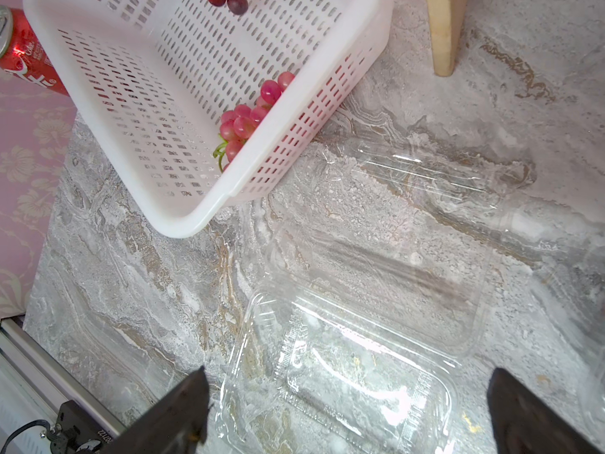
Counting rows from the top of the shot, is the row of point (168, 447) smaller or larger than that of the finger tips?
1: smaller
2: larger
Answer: 2: larger
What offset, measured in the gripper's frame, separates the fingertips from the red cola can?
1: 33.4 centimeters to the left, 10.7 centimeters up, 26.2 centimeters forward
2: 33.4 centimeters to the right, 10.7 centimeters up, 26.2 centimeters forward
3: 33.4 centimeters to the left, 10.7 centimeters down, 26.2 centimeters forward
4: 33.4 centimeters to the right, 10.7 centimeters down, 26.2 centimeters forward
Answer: 1: 33.4 centimeters to the left, 10.7 centimeters up, 26.2 centimeters forward
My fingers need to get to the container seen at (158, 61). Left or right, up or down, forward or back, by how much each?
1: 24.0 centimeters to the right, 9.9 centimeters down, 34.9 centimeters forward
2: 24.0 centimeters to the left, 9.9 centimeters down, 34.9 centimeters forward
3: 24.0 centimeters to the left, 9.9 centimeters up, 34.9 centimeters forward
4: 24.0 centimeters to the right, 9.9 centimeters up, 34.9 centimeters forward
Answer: 3: 24.0 centimeters to the left, 9.9 centimeters up, 34.9 centimeters forward
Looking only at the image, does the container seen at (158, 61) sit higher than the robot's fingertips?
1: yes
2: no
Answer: 1: yes
